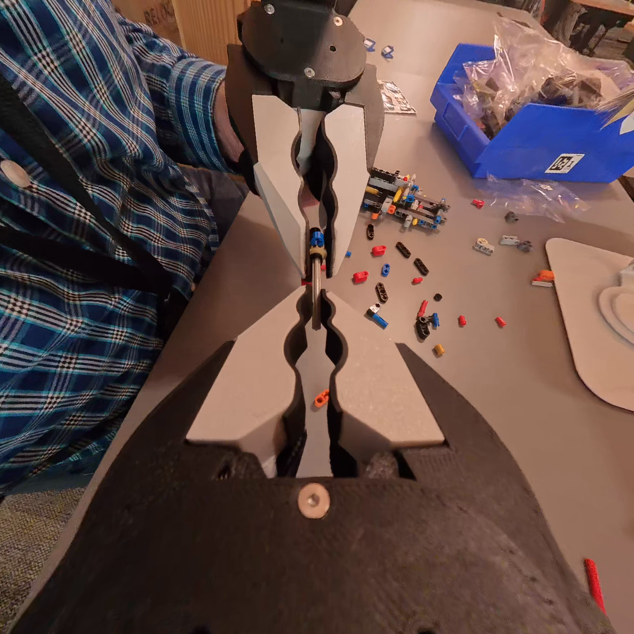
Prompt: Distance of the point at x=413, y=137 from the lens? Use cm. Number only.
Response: 46

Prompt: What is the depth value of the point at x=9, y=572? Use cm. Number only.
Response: 65

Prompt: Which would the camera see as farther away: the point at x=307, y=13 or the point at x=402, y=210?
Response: point at x=402, y=210

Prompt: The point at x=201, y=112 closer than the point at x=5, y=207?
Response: Nope.

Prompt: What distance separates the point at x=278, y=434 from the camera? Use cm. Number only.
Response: 7

